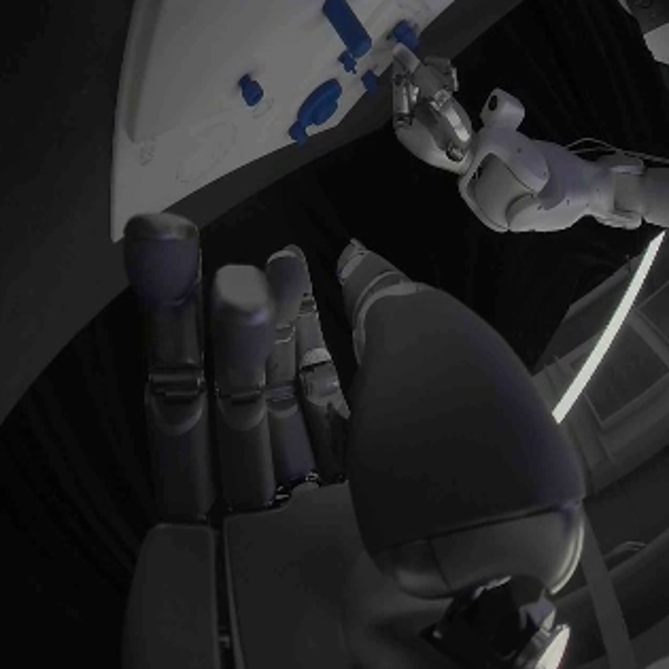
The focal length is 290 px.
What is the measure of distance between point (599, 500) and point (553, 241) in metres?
2.023

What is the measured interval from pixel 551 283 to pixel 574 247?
0.182m

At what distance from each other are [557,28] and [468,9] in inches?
37.51

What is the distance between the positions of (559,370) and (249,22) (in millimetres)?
3021

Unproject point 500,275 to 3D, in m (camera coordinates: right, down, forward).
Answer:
(0.708, -0.200, 1.083)

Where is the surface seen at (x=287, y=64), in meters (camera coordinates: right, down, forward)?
(-0.039, -0.160, 0.175)

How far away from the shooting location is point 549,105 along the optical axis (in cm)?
79.0

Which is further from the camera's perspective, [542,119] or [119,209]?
[542,119]

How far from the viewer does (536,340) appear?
1216 mm

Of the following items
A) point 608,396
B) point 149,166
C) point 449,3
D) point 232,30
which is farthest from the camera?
point 608,396

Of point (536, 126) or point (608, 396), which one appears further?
point (608, 396)

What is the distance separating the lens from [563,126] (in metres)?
0.817

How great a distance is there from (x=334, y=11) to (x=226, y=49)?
72 millimetres

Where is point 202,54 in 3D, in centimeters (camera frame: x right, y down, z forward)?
(-7.1, -11.2, 11.1)

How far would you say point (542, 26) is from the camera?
66.7 cm

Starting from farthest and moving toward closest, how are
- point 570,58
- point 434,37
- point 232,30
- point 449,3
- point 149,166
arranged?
point 570,58 > point 434,37 > point 449,3 > point 149,166 > point 232,30

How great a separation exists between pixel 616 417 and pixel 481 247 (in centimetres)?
190.9

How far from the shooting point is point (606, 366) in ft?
5.782

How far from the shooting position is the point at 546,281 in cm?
107.9

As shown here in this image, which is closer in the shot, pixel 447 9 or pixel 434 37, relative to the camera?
pixel 447 9

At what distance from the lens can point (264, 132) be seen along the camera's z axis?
0.286 m

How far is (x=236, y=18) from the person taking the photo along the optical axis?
0.105m

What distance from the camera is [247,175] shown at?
1.195ft
